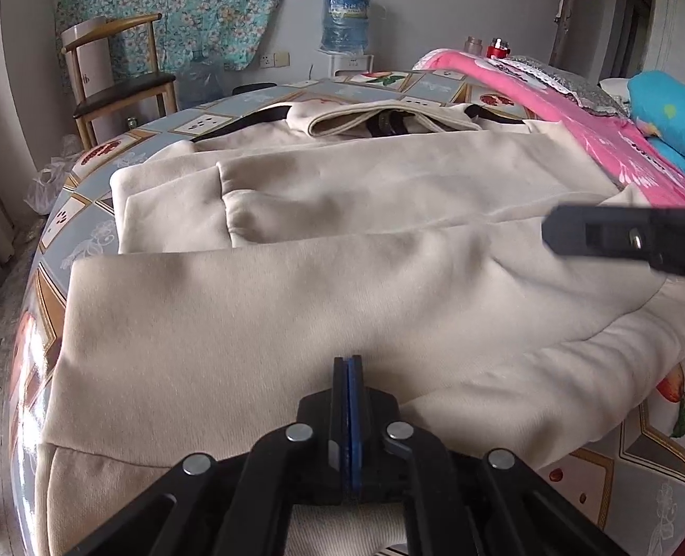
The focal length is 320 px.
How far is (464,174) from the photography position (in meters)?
0.238

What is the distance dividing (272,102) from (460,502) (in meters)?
0.450

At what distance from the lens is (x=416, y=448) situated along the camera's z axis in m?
0.070

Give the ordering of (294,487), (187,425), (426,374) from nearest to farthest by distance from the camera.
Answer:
(294,487) → (187,425) → (426,374)

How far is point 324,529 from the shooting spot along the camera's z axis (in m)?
0.075

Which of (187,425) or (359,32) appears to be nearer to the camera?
(187,425)

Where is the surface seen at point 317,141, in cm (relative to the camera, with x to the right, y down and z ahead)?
(-2.1, -11.9, 26.4)

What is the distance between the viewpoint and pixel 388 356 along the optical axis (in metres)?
0.120

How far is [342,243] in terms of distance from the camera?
140 mm

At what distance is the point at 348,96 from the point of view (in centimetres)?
41.2

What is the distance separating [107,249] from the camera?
0.592 ft

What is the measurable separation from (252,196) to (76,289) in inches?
4.25

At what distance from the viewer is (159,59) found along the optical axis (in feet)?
3.883

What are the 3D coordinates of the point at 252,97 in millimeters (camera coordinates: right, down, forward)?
(-127, -260, 399)

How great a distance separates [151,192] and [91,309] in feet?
0.345

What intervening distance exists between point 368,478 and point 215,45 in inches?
73.36

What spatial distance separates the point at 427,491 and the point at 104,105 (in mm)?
1248

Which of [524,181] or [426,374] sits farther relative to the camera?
[524,181]

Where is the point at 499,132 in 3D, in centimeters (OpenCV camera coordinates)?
(16.2, -15.1, 28.2)

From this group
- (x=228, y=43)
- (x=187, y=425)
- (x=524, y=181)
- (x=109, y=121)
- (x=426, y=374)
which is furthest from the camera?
(x=228, y=43)

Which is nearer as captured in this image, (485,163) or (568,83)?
(485,163)

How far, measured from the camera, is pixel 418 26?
1.510m

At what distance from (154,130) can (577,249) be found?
1.447 ft
